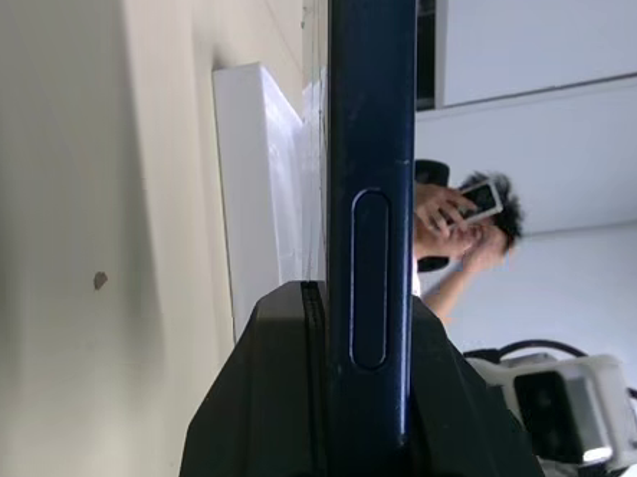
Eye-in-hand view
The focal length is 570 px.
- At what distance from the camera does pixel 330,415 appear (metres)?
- 0.062 m
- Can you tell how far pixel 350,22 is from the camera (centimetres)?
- 6.2 cm
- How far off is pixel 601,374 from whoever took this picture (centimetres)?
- 24.9 cm
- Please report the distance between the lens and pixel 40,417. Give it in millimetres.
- 119 mm
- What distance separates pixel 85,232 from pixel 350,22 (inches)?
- 4.2 in
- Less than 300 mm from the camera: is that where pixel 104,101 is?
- yes
